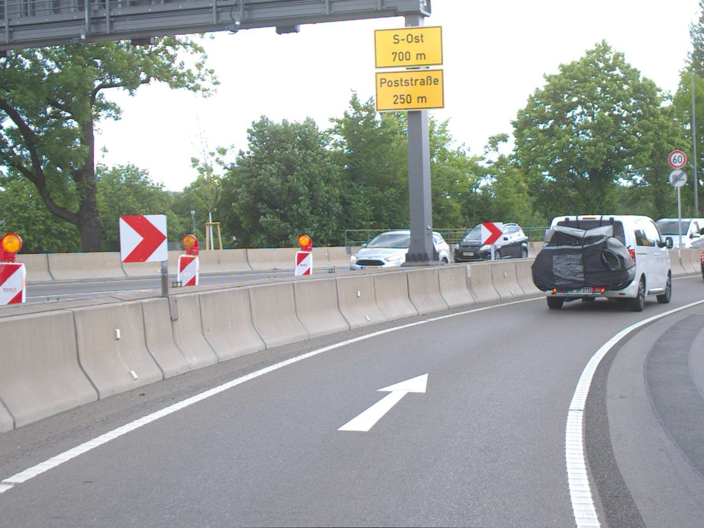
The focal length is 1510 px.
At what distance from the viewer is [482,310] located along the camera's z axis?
2839 centimetres

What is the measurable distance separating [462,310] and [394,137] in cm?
3709

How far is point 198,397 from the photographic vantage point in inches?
558

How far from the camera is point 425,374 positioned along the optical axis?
1671 cm

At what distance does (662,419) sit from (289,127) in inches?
2041

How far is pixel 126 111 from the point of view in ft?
181

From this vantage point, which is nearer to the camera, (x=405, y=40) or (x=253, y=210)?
(x=405, y=40)

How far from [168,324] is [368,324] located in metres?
7.85

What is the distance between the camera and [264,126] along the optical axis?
65455 mm

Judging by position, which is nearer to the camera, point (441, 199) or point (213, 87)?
point (213, 87)

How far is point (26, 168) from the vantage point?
50.9 meters

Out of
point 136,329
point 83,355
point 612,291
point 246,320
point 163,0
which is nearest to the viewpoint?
point 83,355

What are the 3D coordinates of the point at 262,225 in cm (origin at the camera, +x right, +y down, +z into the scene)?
(-386, -165, 6478)

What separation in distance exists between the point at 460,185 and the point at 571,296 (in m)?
44.2

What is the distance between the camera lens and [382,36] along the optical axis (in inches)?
1172

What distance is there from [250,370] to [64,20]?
17.9 meters

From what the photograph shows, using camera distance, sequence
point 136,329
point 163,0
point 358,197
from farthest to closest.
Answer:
point 358,197 > point 163,0 > point 136,329

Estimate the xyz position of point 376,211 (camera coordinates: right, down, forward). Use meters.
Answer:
(1.07, -2.22, 64.82)

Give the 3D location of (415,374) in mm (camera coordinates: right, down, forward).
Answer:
(698, 1217, 16692)

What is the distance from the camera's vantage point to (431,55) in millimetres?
29735

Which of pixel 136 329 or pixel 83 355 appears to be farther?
pixel 136 329

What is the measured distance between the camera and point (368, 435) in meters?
11.7

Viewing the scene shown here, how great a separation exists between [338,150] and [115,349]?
51.1 metres
